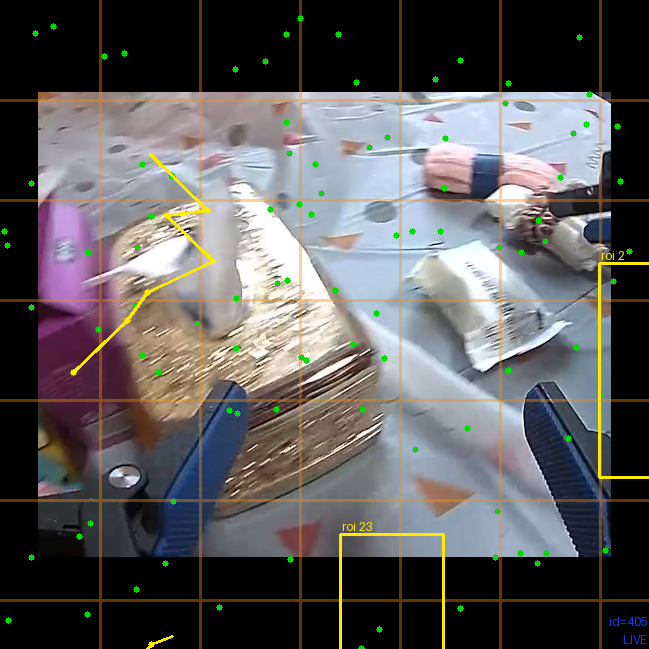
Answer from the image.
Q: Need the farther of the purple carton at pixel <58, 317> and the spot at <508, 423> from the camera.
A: spot at <508, 423>
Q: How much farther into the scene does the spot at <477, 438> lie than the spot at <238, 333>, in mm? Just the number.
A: 43
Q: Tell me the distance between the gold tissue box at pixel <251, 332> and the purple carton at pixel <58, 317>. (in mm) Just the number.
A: 105
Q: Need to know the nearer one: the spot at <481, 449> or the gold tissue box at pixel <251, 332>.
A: gold tissue box at pixel <251, 332>
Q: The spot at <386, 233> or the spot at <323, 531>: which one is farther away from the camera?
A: spot at <386, 233>
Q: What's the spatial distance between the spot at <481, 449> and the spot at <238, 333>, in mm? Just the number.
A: 156
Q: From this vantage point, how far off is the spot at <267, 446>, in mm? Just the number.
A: 204
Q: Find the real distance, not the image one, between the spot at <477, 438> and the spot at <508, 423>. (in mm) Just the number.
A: 22
